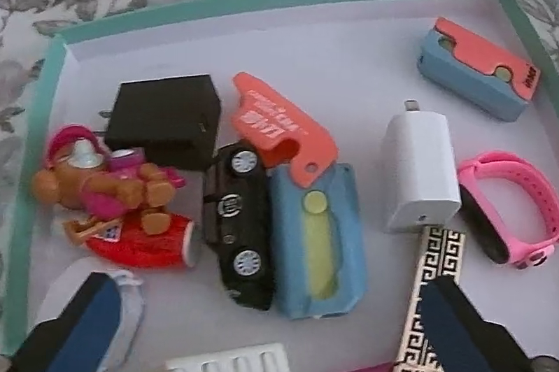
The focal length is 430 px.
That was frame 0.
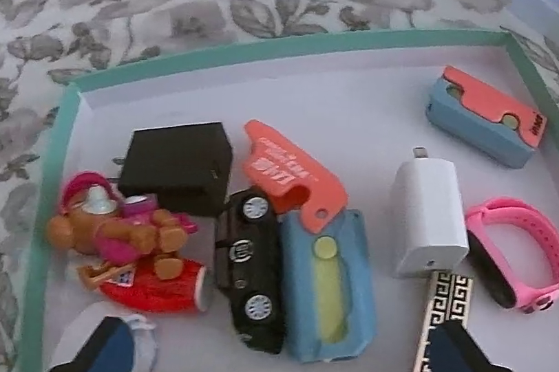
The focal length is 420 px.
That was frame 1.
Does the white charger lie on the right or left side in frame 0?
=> right
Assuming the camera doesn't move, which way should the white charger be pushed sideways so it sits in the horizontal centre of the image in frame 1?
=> left
